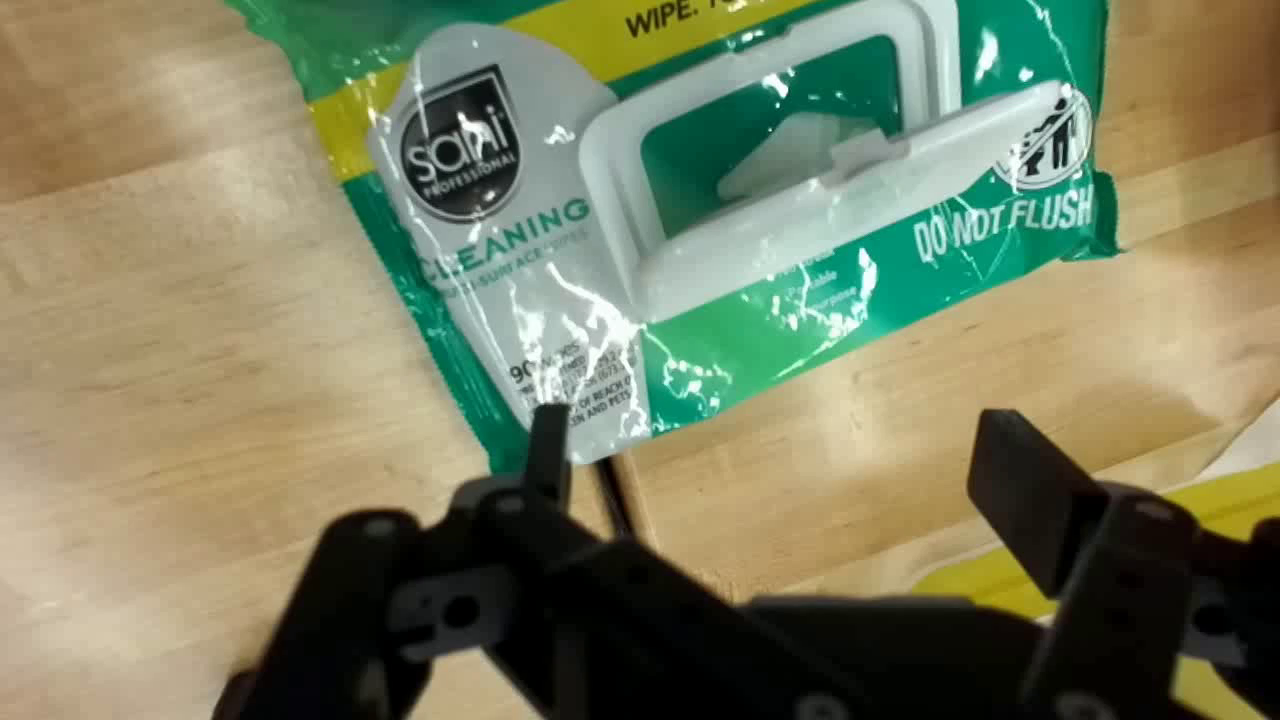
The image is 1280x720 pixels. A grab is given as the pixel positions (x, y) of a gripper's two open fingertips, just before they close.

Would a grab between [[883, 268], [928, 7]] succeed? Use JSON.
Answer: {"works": true}

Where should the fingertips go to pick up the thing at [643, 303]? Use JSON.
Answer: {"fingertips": [[826, 37], [849, 279]]}

